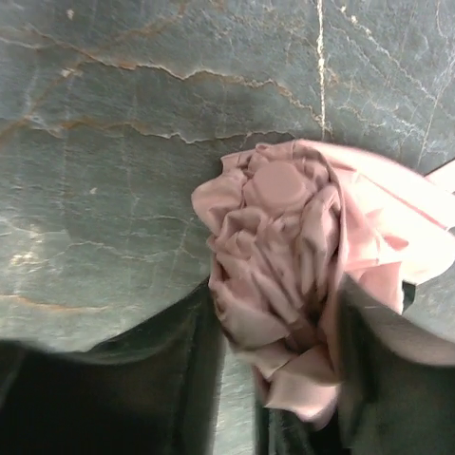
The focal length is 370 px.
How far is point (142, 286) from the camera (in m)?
0.153
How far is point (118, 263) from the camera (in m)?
0.141
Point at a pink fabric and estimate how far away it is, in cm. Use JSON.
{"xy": [301, 213], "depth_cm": 12.5}
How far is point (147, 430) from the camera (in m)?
0.064
